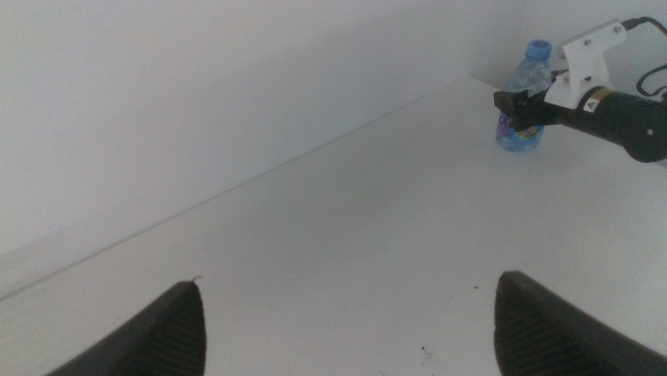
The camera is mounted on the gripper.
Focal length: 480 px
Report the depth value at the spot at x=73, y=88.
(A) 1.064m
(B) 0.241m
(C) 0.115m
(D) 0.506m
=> (D) 0.506m
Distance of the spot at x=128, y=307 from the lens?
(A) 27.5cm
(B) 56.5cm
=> (B) 56.5cm
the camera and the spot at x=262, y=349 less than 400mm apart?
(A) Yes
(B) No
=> (B) No
